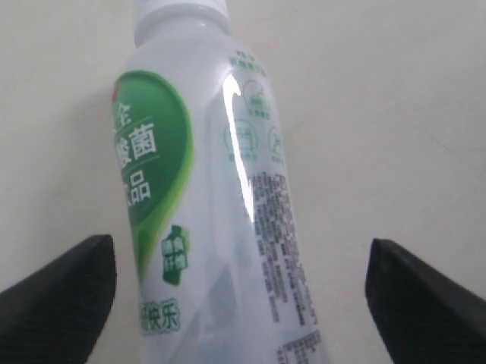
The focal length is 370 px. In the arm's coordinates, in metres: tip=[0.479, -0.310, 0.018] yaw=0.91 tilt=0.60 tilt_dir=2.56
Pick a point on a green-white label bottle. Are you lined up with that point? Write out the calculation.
Green-white label bottle: at (205, 189)
Spot straight below the gripper: (246, 264)
Offset right in the picture ≈ -0.012 m
Offset up in the picture ≈ 0.021 m
Picture right, in the arm's axes = (cos(yaw), sin(yaw)) = (cos(0.91), sin(0.91)) = (0.614, 0.790)
Picture up, in the arm's axes = (-sin(yaw), cos(yaw)) = (-0.790, 0.614)
Move = offset right · picture right + offset up · picture up = -0.012 · (0.614, 0.790) + 0.021 · (-0.790, 0.614) = (-0.024, 0.003) m
Goal = tip + move = (0.479, -0.310) + (-0.024, 0.003) = (0.455, -0.307) m
Distance to move = √((-0.024)² + 0.003²) = 0.024 m
Lined up (within 0.02 m)? 0.024 ≥ 0.02, so no
